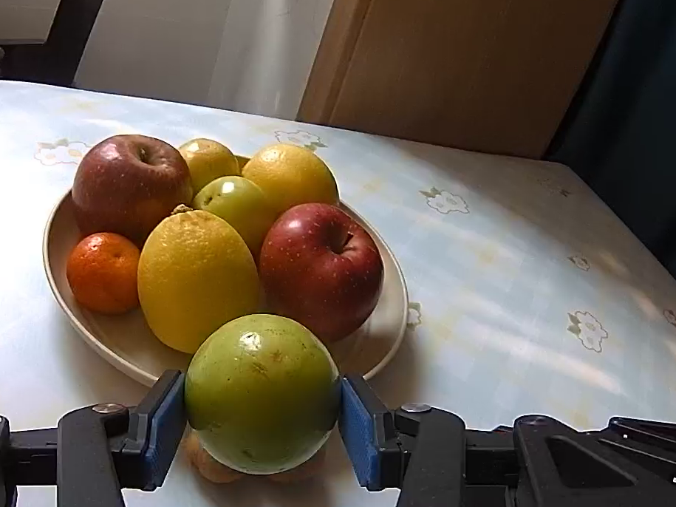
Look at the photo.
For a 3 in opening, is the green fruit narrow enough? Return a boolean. true
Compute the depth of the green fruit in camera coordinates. It's about 5 in away.
